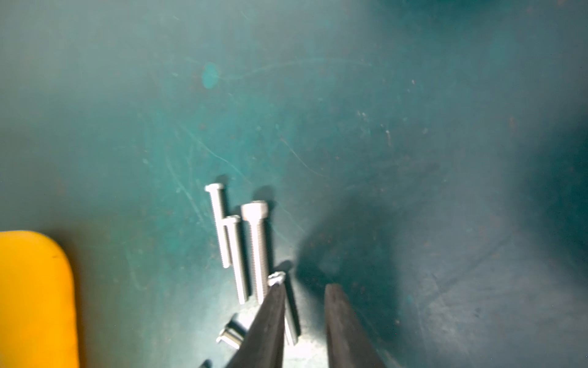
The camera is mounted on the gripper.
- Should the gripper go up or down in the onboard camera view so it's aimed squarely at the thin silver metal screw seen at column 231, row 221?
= up
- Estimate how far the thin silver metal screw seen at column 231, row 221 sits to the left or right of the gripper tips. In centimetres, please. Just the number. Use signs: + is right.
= -4
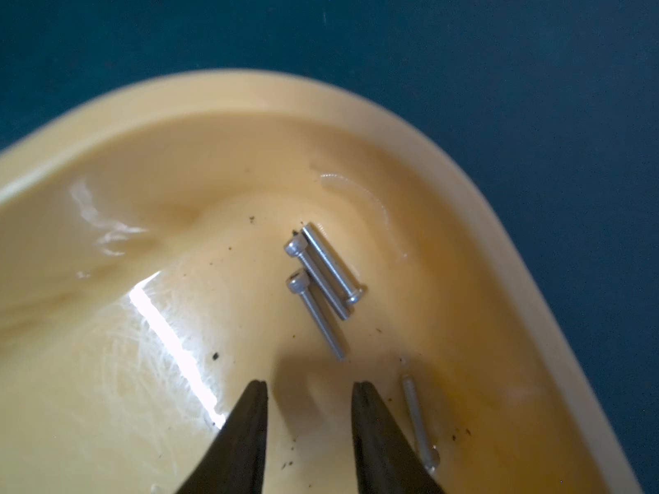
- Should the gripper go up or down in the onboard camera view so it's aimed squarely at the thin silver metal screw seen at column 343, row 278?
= up
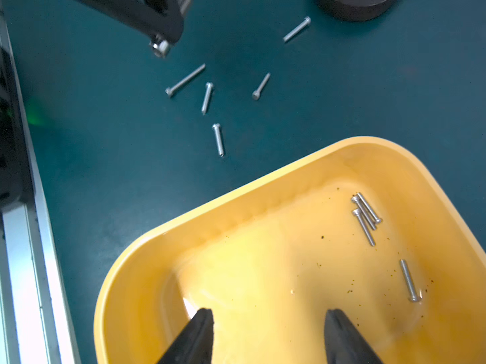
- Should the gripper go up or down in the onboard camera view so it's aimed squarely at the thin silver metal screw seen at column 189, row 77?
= up
